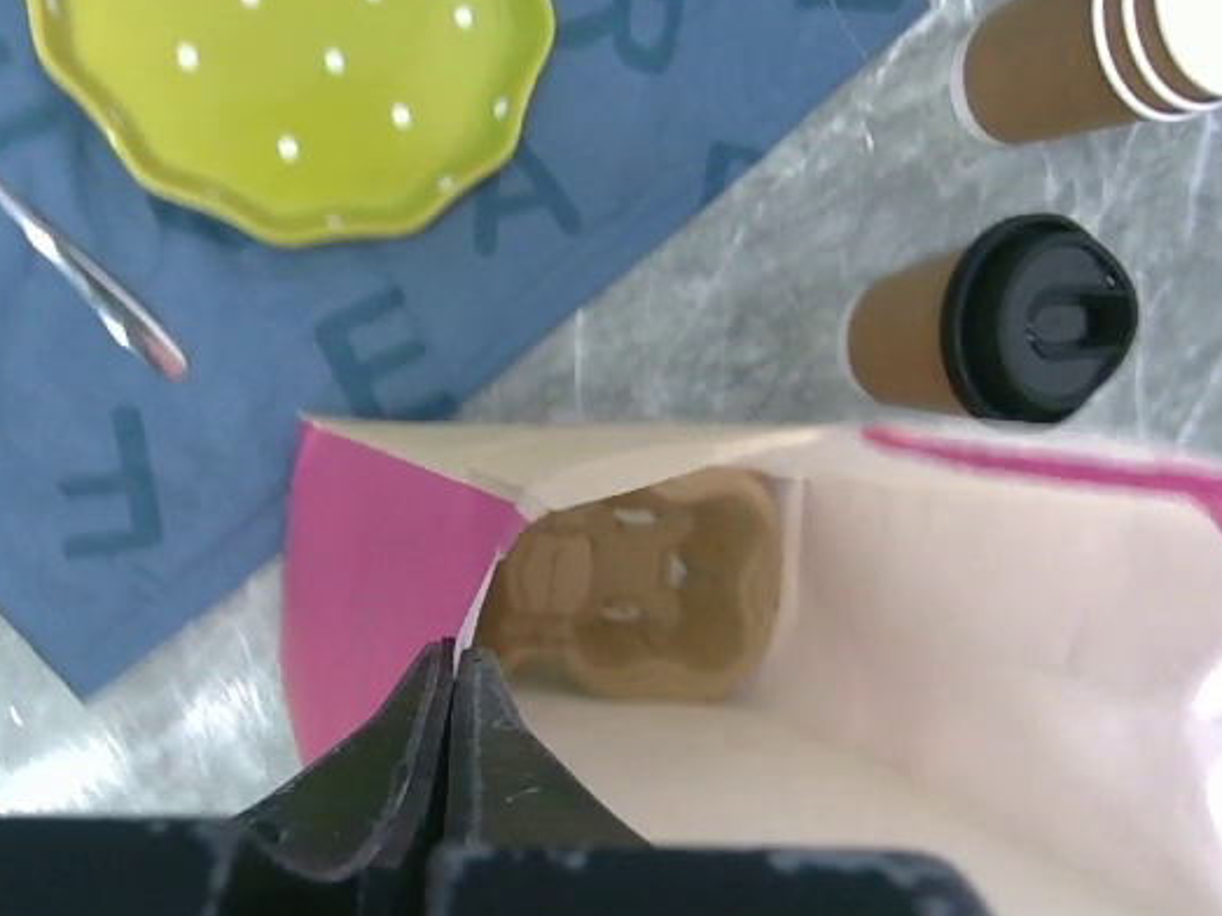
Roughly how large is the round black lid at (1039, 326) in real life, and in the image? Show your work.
Physical size ≈ 8.4 cm
Edges: (1039, 216), (1039, 424)
Size in pixels = 424 − 216 = 208 px
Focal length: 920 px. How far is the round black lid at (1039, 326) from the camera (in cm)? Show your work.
Distance from the camera = focal length × physical size / size in pixels = 920 × 8.4 / 208 = 37.2 cm
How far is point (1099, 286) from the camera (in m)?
0.37
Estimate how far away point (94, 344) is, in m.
0.35
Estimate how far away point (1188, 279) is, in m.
0.53
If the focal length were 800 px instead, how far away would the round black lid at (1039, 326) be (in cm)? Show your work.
Distance from the camera = focal length × physical size / size in pixels = 800 × 8.4 / 208 = 32.3 cm
